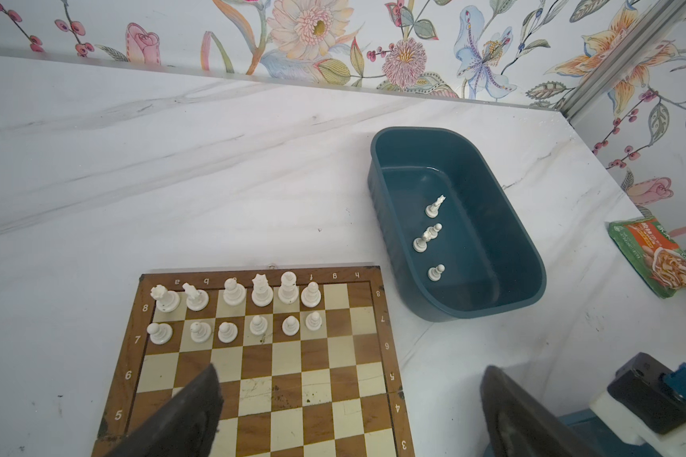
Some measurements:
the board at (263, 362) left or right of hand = left
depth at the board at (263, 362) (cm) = 23.8
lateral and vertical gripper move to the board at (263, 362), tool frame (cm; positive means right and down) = -7.7, 11.7
